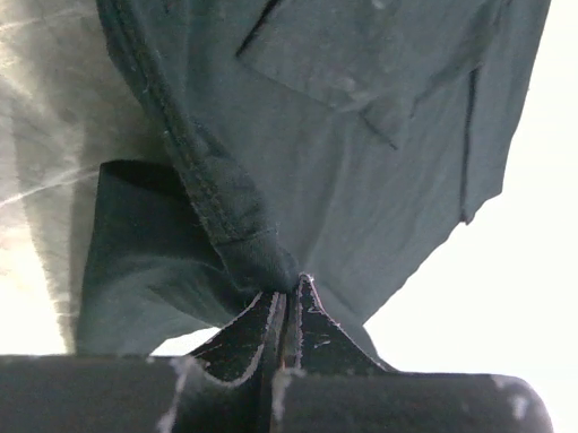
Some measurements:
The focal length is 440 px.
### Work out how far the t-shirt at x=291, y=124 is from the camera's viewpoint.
10.4 in.

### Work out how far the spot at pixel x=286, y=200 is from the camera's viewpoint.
12.3 in.

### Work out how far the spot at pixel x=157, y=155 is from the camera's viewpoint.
8.5 in.

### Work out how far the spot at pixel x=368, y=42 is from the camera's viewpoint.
10.0 in.

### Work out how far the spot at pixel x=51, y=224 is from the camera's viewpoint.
7.9 in.

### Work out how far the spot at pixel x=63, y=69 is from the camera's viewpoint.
6.4 in.

